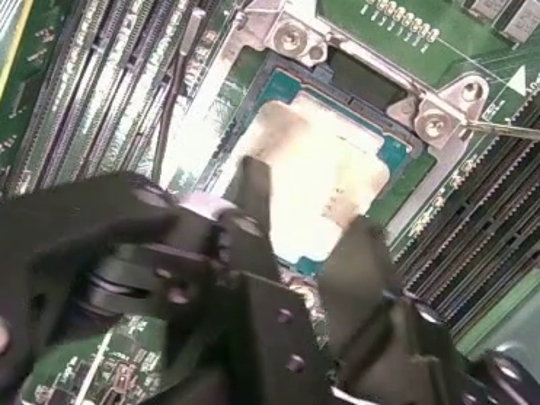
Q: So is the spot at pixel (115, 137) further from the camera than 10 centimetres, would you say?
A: yes
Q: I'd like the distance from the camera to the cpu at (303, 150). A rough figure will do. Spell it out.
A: seventeen centimetres
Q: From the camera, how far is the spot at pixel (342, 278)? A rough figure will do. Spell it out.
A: fifteen centimetres
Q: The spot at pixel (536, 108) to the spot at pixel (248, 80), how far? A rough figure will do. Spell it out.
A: eight centimetres
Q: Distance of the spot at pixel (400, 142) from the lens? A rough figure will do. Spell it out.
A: seventeen centimetres
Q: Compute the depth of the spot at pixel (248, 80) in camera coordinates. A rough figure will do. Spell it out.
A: seventeen centimetres
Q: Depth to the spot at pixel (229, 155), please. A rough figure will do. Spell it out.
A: seventeen centimetres
